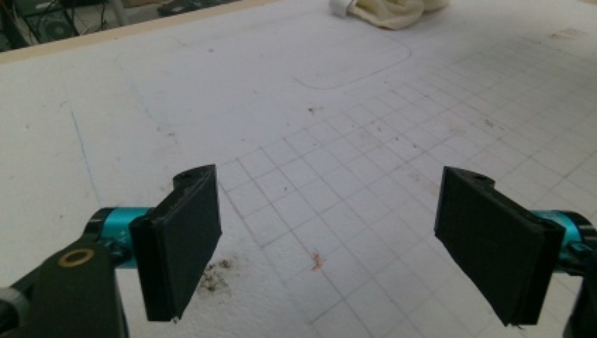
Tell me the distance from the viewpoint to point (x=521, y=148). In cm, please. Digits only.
23.1
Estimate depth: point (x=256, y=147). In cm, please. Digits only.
23.0
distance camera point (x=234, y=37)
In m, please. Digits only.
0.361
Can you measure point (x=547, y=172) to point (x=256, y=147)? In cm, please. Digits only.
20.8
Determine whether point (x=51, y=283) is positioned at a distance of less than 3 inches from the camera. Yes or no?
yes
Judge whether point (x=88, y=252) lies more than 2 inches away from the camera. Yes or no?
yes
